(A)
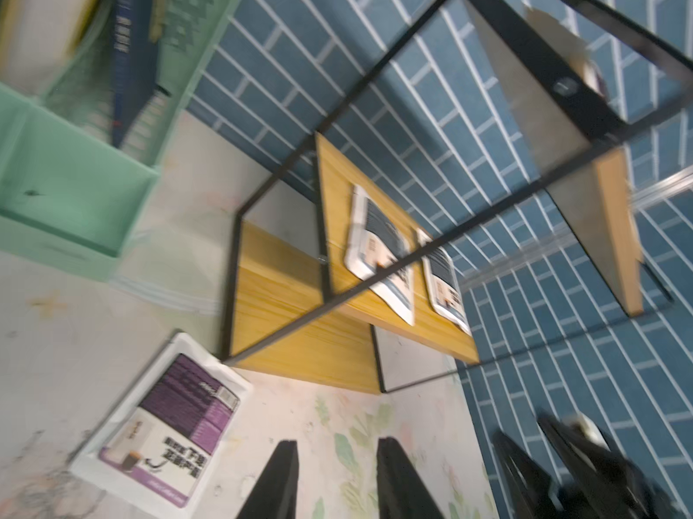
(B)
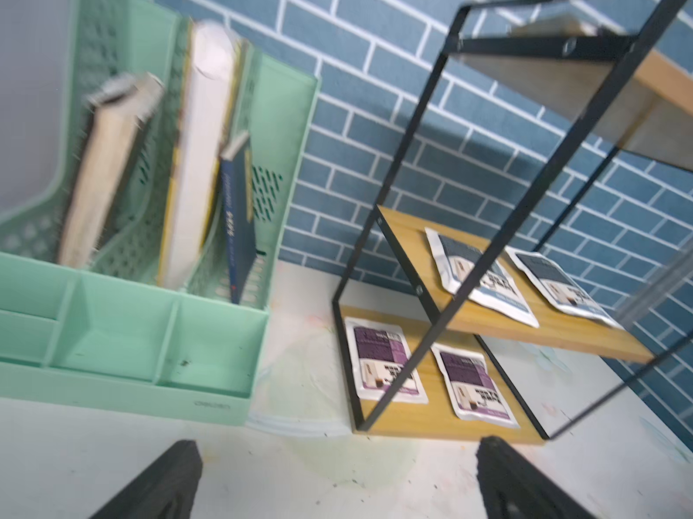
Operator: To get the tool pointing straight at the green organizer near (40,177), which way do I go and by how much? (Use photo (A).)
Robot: Left 0.244 meters; up 0.048 meters.
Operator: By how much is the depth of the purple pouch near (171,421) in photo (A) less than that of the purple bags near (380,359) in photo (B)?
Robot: 0.133 meters.
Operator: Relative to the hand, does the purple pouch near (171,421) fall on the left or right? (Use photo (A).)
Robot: Left.
